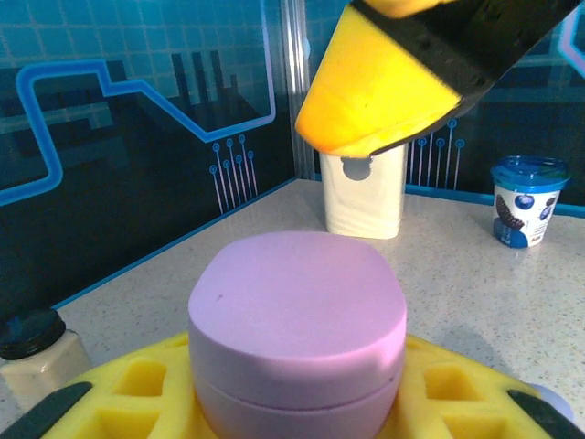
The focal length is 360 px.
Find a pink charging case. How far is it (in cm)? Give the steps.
Location: (297, 313)
Opposite edges: (189, 335), (405, 335)
Size in pixels = 405 - 189 = 216 px
Actual size ~ 3.4 cm
Distance = focal length * actual size / size in pixels = 360 * 3.4 / 216 = 5.7 cm
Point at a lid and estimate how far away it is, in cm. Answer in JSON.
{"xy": [33, 331], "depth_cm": 26.3}
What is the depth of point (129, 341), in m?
0.396
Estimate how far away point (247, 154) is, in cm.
76.7
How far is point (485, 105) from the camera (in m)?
0.641
